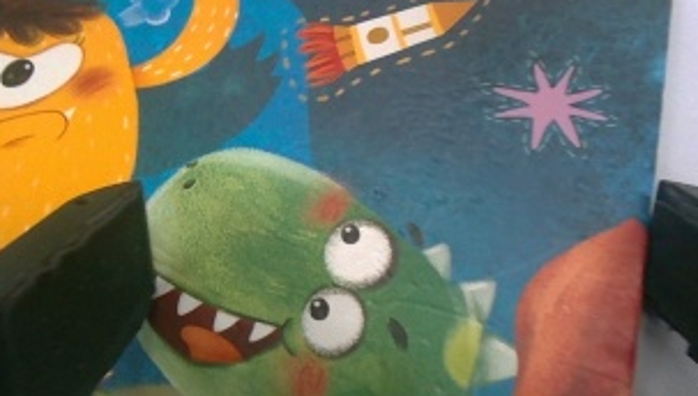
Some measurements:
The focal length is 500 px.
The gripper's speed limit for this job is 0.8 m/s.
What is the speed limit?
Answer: 0.8 m/s
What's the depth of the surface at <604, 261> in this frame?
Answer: 84 mm
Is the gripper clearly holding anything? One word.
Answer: Unclear
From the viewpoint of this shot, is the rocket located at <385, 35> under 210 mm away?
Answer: yes
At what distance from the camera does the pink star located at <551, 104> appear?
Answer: 95 mm
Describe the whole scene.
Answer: Two dark gripper fingers show at the left and right edges, in front of a colourful cartoon illustration. The picture shows a smiling green dinosaur, part of a frowning orange-yellow creature, a rocket and a pinkish-purple star on a blue background.
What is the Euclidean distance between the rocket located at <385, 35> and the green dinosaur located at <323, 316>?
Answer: 58 mm
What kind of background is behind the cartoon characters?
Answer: A mostly blue illustrated background
